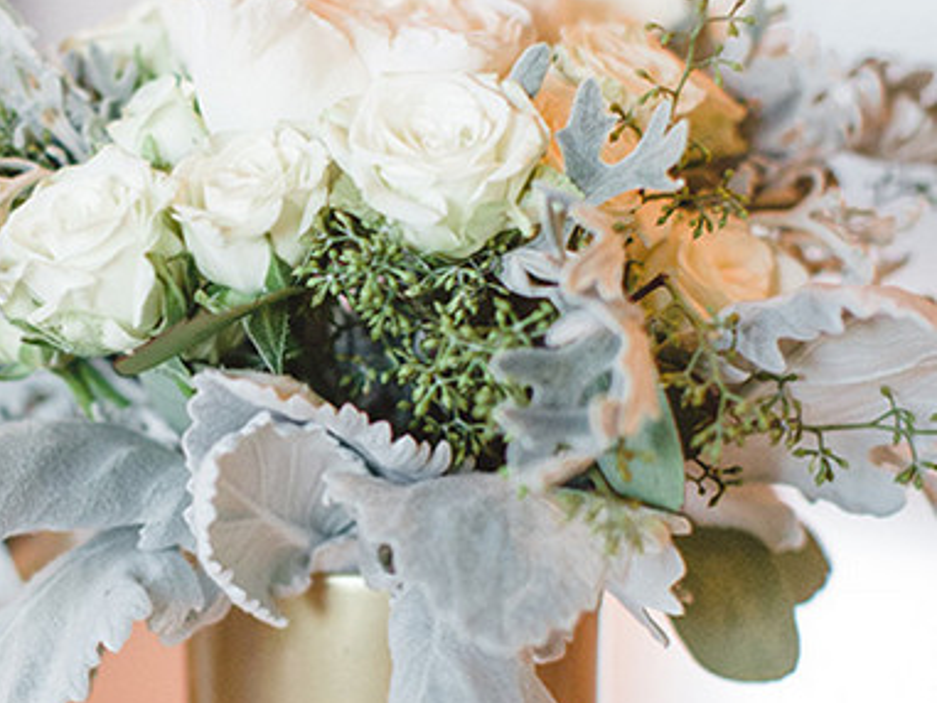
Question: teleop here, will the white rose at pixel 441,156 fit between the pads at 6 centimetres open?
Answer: Yes.

